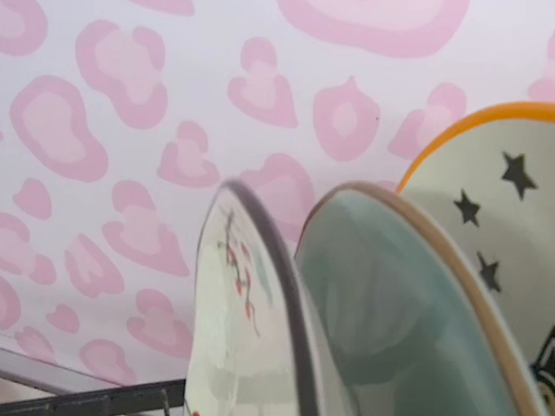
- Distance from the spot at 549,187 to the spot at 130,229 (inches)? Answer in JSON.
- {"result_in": 13.6}
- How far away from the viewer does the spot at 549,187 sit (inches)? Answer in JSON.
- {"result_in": 5.4}
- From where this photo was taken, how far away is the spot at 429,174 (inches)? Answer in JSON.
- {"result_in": 7.4}
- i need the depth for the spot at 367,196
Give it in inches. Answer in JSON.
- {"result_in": 5.0}
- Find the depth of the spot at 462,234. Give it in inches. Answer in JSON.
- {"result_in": 7.1}
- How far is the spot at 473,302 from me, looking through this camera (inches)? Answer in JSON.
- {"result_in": 3.3}
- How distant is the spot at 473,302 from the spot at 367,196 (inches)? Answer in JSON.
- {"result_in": 1.9}
